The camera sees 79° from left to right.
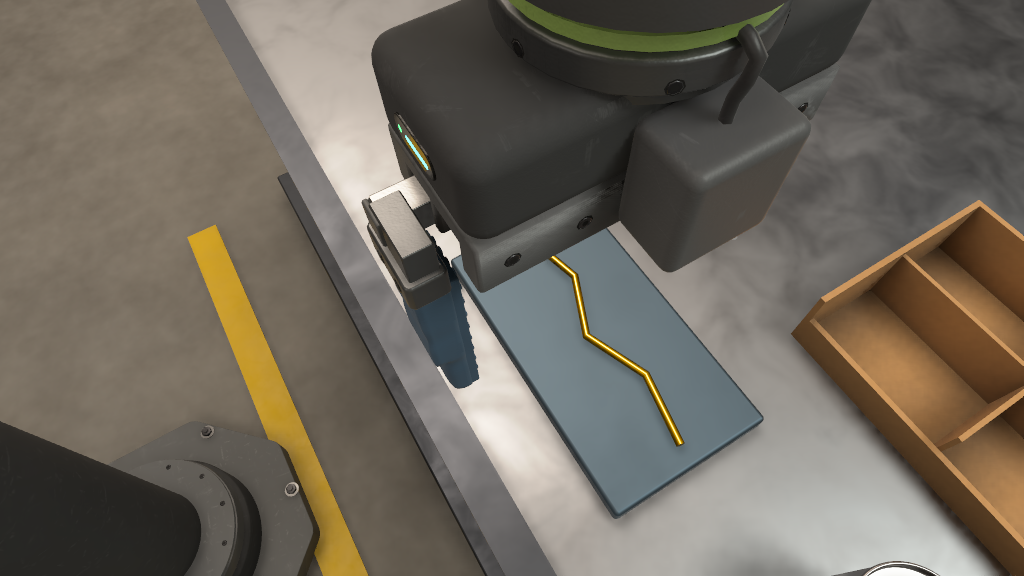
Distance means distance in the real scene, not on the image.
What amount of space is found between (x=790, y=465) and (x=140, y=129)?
1.82m

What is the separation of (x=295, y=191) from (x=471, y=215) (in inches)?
56.85

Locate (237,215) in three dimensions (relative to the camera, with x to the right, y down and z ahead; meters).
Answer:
(-0.673, -0.178, 1.523)

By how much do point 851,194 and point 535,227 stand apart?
0.47 meters

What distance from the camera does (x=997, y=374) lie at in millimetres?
402

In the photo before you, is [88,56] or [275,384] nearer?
[275,384]

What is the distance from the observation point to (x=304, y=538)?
3.629 feet

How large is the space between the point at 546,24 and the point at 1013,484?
17.81 inches

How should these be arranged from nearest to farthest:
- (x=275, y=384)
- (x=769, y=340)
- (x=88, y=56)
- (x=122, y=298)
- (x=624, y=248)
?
1. (x=769, y=340)
2. (x=624, y=248)
3. (x=275, y=384)
4. (x=122, y=298)
5. (x=88, y=56)

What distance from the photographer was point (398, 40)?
131 millimetres

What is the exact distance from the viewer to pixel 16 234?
1.51 meters

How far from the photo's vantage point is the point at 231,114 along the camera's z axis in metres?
1.69

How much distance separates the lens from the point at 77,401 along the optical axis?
1297mm

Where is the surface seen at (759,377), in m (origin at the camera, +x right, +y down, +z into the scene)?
(0.174, 0.063, 0.437)

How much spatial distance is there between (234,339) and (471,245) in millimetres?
1355

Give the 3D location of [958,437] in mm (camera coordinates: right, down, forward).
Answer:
(261, 87, 362)

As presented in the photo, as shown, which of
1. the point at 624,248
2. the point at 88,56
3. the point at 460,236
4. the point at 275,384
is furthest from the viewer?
the point at 88,56

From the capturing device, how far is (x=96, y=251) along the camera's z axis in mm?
1483

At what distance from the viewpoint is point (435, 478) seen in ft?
3.70

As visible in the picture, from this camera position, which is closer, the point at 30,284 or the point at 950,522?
the point at 950,522

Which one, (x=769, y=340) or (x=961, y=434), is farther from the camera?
(x=769, y=340)

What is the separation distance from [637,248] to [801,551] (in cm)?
23.6

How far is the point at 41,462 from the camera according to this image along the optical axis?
0.70 metres
